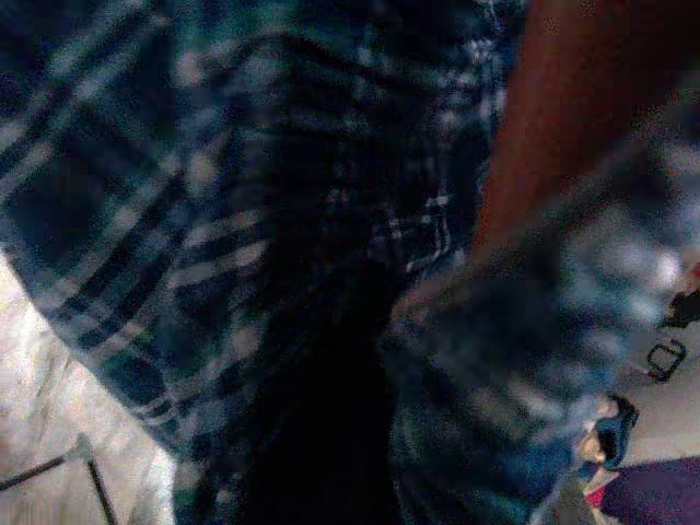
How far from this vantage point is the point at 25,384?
2.876ft

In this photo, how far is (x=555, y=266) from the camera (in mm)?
58

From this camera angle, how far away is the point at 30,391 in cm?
88.7

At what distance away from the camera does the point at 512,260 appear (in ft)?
0.197

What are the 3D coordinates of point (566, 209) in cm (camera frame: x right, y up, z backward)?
(2.8, 0.6, -5.8)

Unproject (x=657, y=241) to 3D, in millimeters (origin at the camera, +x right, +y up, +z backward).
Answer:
(39, 2, -57)

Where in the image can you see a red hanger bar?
(547,119)

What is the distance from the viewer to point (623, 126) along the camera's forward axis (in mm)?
57

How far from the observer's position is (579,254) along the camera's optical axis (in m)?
0.057

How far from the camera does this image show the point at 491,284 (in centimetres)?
6.1

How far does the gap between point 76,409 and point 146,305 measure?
3.602ft

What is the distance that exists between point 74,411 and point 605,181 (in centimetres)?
117.3

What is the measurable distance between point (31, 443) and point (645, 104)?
47.80 inches

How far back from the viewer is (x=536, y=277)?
5.9 centimetres
